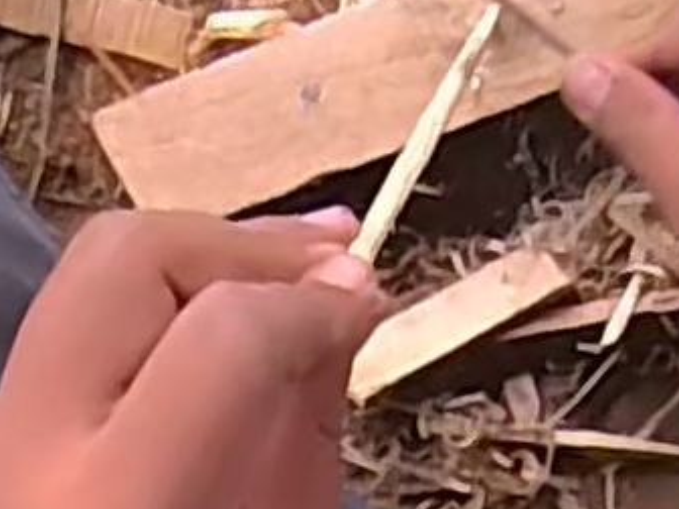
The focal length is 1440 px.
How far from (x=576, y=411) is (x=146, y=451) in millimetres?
317

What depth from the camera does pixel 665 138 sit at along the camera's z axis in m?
0.395

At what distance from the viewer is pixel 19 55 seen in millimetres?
549

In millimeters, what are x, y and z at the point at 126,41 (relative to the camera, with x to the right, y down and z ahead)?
(-80, -80, 542)

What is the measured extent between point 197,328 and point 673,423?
333mm

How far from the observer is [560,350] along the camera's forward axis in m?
0.524

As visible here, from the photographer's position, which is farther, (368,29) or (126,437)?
(368,29)

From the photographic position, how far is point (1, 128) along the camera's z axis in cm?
55.2

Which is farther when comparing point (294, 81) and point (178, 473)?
point (294, 81)

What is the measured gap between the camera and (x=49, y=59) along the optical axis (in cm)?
54.5

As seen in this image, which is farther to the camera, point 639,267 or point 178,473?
point 639,267

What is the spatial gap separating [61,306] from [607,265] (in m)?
0.303

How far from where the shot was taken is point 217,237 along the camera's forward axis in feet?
0.931

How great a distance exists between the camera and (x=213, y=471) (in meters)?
0.253

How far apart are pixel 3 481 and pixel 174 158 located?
0.263m

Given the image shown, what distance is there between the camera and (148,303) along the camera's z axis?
0.271 meters

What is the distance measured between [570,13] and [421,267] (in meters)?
0.112

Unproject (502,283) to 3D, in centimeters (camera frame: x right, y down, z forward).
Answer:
(6.0, 1.1, 52.6)

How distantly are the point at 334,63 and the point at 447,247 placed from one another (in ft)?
0.285

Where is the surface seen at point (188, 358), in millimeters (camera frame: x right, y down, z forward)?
(-26, 18, 255)

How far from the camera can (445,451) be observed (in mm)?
535
